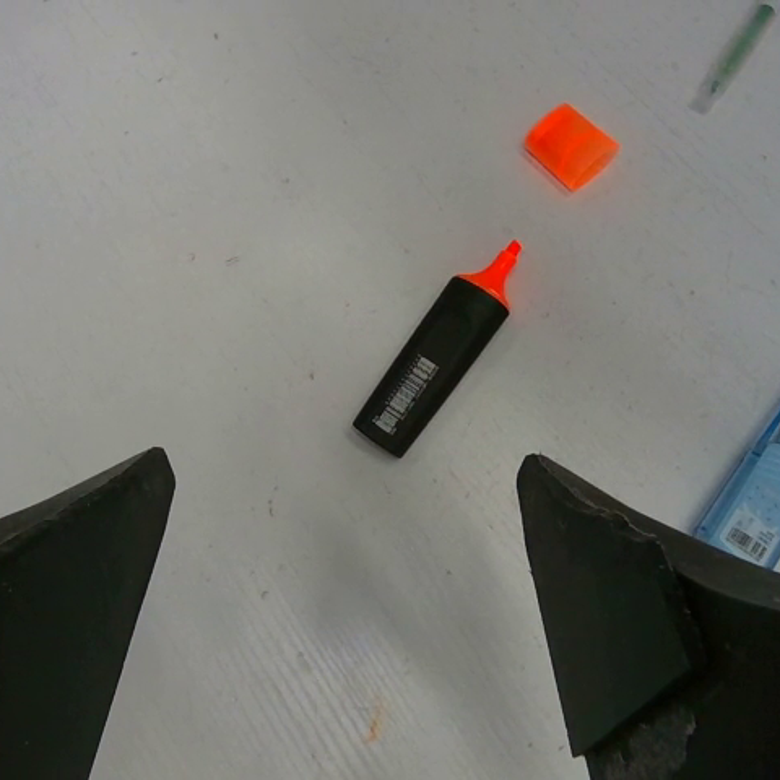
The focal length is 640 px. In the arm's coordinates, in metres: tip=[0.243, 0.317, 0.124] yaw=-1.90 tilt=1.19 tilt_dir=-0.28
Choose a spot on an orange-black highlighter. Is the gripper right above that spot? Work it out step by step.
Orange-black highlighter: at (468, 312)
Spot straight below the gripper: (387, 520)
Error right in the image ≈ 0.034 m
Error up in the image ≈ 0.078 m
Image right, in the arm's axes = (cos(yaw), sin(yaw)) = (cos(-1.90), sin(-1.90)) = (-0.323, -0.946)
Image up, in the arm's axes = (-sin(yaw), cos(yaw)) = (0.946, -0.323)
Move = error right * image right + error up * image up = 0.034 * (-0.323, -0.946) + 0.078 * (0.946, -0.323) = (0.063, -0.057) m
New position = tip + move = (0.243, 0.317) + (0.063, -0.057) = (0.306, 0.260) m
Distance to move = sqrt(0.063^2 + (-0.057)^2) = 0.085 m
Lined up (within 0.02 m)? 0.085 >= 0.02, so no
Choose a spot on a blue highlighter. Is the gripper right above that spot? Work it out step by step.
Blue highlighter: at (756, 511)
Spot straight below the gripper: (387, 520)
Error right in the image ≈ 0.131 m
Error up in the image ≈ 0.000 m
Image right, in the arm's axes = (cos(yaw), sin(yaw)) = (cos(-1.90), sin(-1.90)) = (-0.323, -0.946)
Image up, in the arm's axes = (-sin(yaw), cos(yaw)) = (0.946, -0.323)
Move = error right * image right + error up * image up = 0.131 * (-0.323, -0.946) + 0.000 * (0.946, -0.323) = (-0.042, -0.124) m
New position = tip + move = (0.243, 0.317) + (-0.042, -0.124) = (0.201, 0.193) m
Distance to move = sqrt((-0.042)^2 + (-0.124)^2) = 0.131 m
Lined up (within 0.02 m)? 0.131 >= 0.02, so no
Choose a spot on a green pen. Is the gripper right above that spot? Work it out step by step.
Green pen: at (738, 47)
Spot straight below the gripper: (387, 520)
Error right in the image ≈ 0.158 m
Error up in the image ≈ 0.203 m
Image right, in the arm's axes = (cos(yaw), sin(yaw)) = (cos(-1.90), sin(-1.90)) = (-0.323, -0.946)
Image up, in the arm's axes = (-sin(yaw), cos(yaw)) = (0.946, -0.323)
Move = error right * image right + error up * image up = 0.158 * (-0.323, -0.946) + 0.203 * (0.946, -0.323) = (0.141, -0.215) m
New position = tip + move = (0.243, 0.317) + (0.141, -0.215) = (0.384, 0.102) m
Distance to move = sqrt(0.141^2 + (-0.215)^2) = 0.257 m
Lined up (within 0.02 m)? 0.257 >= 0.02, so no
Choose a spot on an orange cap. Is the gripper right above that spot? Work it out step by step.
Orange cap: at (566, 142)
Spot straight below the gripper: (387, 520)
Error right in the image ≈ 0.078 m
Error up in the image ≈ 0.155 m
Image right, in the arm's axes = (cos(yaw), sin(yaw)) = (cos(-1.90), sin(-1.90)) = (-0.323, -0.946)
Image up, in the arm's axes = (-sin(yaw), cos(yaw)) = (0.946, -0.323)
Move = error right * image right + error up * image up = 0.078 * (-0.323, -0.946) + 0.155 * (0.946, -0.323) = (0.121, -0.124) m
New position = tip + move = (0.243, 0.317) + (0.121, -0.124) = (0.364, 0.193) m
Distance to move = sqrt(0.121^2 + (-0.124)^2) = 0.173 m
Lined up (within 0.02 m)? 0.173 >= 0.02, so no
